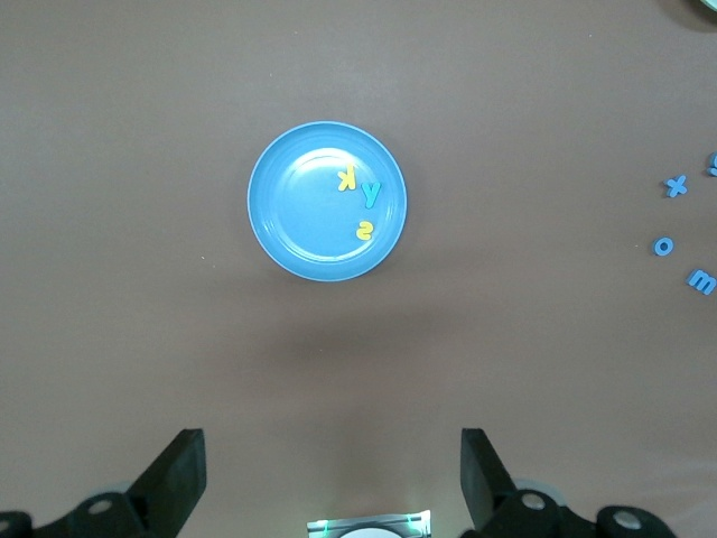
Measured across, the blue plate located at (327, 204) comes to 19.8 cm.
From where the picture was taken, the blue plate located at (327, 204) is about 55.6 cm away.
